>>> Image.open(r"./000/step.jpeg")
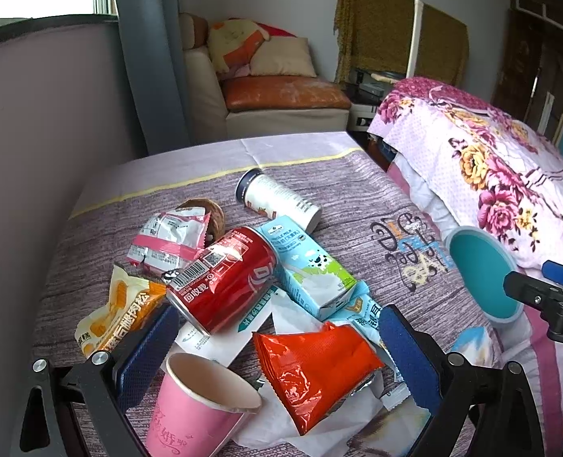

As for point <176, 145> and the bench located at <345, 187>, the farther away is point <176, 145>.
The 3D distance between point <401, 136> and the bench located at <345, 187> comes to five hundred one millimetres.
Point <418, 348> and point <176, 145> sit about one thousand fifty-nine millimetres from each other.
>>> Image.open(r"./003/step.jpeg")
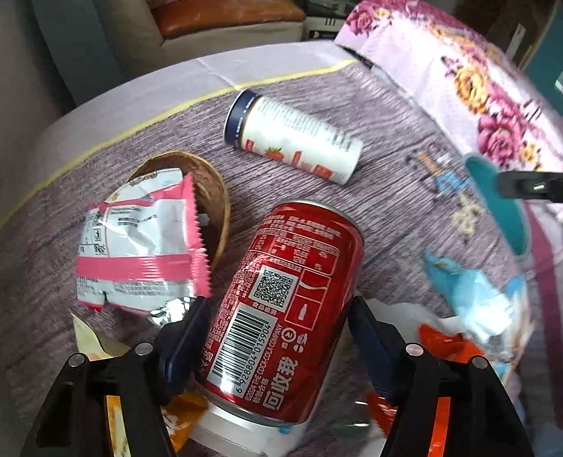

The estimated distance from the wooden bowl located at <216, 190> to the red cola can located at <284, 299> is ninety-five millimetres.
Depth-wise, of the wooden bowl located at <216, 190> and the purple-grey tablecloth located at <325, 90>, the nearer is the wooden bowl.
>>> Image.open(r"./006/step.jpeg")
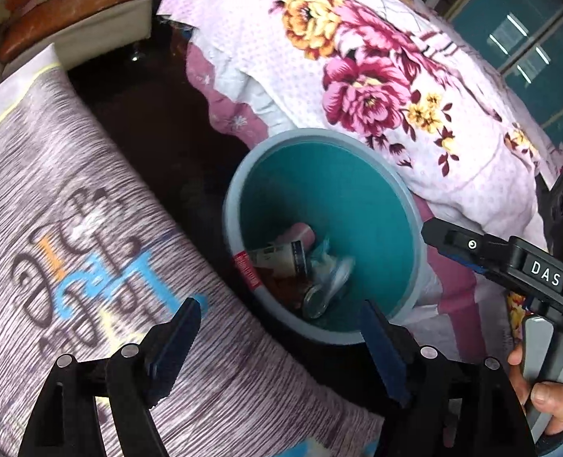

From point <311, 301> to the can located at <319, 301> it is nineteen millimetres.
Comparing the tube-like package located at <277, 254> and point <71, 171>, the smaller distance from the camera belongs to point <71, 171>.
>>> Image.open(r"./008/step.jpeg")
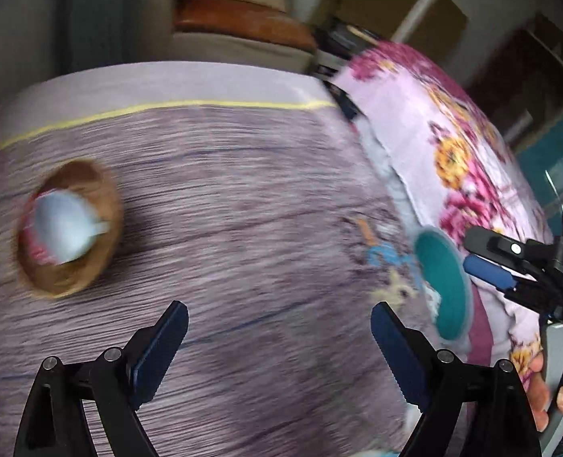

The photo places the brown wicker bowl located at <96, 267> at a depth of one hundred seventeen millimetres.
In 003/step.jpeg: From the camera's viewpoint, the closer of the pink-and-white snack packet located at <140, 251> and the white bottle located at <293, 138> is the pink-and-white snack packet.
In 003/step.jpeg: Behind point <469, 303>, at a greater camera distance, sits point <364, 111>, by one hundred nineteen millimetres.
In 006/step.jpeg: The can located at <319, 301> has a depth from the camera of three hundred forty-one millimetres.
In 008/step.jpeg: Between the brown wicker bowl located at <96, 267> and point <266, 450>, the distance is one hundred seventy-two millimetres.
